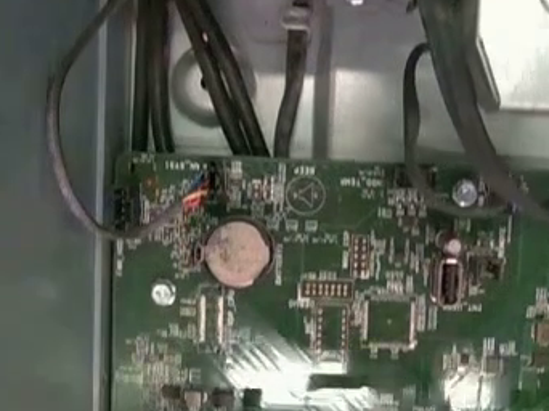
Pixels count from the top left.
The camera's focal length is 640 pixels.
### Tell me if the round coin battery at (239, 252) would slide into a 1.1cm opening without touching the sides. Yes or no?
no

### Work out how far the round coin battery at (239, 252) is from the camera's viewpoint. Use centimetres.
Somewhere near 19.9cm.

